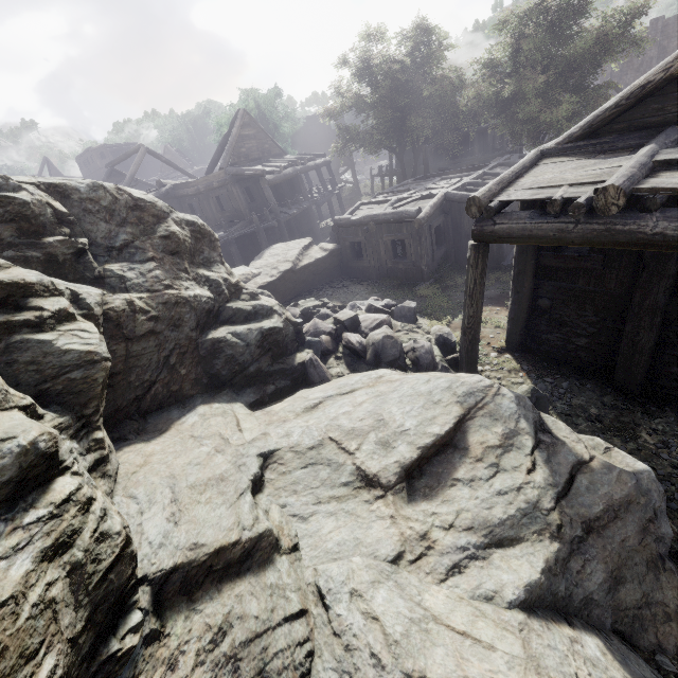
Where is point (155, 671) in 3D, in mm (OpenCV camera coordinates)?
(-1582, 2859, 2918)

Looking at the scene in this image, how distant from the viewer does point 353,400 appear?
642cm

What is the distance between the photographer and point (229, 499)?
14.2 ft

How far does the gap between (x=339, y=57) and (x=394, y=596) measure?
1298 inches

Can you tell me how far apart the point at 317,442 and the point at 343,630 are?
254cm

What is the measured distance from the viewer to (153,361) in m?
5.91

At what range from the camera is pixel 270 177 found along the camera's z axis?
20031mm

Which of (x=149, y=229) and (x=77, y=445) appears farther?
(x=149, y=229)

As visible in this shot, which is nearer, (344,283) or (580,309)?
(580,309)

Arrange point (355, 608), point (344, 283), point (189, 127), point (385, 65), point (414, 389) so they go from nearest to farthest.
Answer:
point (355, 608), point (414, 389), point (344, 283), point (385, 65), point (189, 127)

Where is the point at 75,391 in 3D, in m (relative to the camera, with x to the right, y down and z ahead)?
(-2.92, 0.58, 3.76)

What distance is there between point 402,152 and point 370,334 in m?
25.7

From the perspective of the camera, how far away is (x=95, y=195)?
6180 millimetres

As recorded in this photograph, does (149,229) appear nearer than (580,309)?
Yes

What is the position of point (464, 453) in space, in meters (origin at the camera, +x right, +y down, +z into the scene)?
(1.93, 1.77, 5.22)

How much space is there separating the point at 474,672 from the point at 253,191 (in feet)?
78.2

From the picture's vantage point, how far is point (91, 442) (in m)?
3.72

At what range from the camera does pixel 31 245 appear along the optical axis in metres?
4.91

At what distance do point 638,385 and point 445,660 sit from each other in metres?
7.11

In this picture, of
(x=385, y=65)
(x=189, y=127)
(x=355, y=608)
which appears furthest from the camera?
(x=189, y=127)

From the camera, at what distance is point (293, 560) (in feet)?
13.6

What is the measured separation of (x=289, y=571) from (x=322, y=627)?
2.24ft

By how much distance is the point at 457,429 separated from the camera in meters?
5.43
